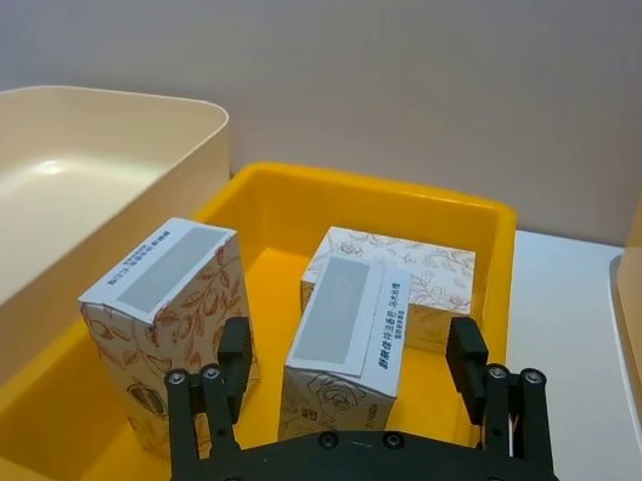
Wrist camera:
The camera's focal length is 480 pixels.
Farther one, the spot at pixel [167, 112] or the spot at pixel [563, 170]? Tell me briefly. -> The more distant is the spot at pixel [167, 112].
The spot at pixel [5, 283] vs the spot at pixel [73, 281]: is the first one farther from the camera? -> Yes
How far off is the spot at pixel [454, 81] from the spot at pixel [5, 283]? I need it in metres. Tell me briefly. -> About 0.357 metres.
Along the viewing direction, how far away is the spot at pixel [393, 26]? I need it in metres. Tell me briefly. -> Depth: 0.341 metres.
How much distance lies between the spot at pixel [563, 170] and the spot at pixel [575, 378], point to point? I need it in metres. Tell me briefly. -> The distance is about 0.163 metres.
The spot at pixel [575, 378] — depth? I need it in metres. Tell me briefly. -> It's about 0.273 metres away.
